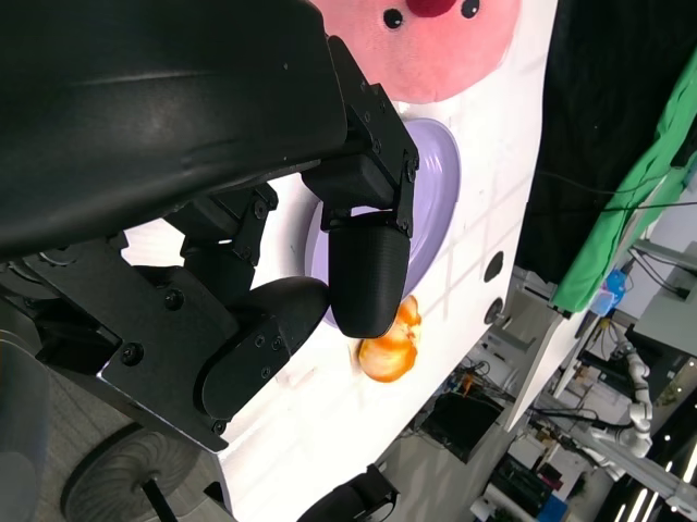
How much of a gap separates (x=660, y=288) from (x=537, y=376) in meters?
0.522

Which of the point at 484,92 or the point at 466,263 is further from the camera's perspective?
the point at 466,263

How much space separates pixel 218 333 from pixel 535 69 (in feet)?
1.733

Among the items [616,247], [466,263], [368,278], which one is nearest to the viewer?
[368,278]

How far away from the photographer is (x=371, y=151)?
0.121 meters

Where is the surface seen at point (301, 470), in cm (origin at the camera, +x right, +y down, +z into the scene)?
(-6.8, 26.6, 54.5)

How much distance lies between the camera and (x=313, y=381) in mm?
457

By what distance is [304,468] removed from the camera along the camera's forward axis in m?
0.547

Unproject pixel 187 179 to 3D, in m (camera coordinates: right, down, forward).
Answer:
(-0.025, -0.012, 0.066)

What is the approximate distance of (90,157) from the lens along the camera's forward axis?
55mm

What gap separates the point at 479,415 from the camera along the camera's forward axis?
2.626m

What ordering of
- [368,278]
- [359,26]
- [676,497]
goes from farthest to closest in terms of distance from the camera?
[676,497] > [359,26] > [368,278]

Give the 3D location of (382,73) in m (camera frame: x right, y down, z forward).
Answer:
(0.016, -0.106, 0.242)

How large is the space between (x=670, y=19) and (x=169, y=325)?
877mm

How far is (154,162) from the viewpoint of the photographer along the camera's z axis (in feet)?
0.197

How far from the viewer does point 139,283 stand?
0.260 ft

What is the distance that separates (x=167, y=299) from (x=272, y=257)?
24.0 cm

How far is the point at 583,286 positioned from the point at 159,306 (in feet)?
3.533

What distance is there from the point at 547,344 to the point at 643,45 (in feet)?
2.484

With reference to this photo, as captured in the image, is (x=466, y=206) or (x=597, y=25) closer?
(x=466, y=206)

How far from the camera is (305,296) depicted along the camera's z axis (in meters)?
0.123

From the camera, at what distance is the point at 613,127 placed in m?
0.782

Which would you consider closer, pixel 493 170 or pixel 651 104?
pixel 493 170
